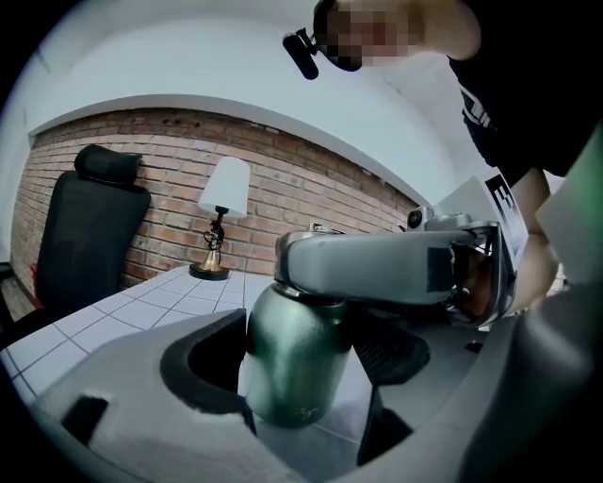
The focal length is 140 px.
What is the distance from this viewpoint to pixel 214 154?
1.708ft

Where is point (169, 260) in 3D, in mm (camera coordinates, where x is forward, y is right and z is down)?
(448, -530, 86)

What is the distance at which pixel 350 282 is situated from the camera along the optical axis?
5.1 centimetres

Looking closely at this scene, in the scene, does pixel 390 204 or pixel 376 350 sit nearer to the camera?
pixel 376 350

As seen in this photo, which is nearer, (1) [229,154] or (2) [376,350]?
(2) [376,350]

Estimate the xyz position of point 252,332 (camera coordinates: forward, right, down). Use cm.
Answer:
(9.2, -3.5, 6.9)

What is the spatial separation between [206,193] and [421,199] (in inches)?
52.97

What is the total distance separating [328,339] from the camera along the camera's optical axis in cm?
8.2

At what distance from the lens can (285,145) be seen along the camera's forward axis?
639mm

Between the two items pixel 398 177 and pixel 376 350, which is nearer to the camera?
pixel 376 350

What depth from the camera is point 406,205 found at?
981 mm

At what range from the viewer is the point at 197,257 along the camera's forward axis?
0.492 metres

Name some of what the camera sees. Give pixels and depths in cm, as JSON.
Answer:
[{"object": "green metal bottle", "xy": [297, 363], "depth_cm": 7.5}]

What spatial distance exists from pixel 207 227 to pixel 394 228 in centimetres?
110.6

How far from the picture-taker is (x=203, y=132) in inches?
19.53

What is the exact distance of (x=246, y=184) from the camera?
43.8cm

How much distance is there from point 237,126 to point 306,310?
0.820 metres

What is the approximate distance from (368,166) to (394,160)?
195 mm
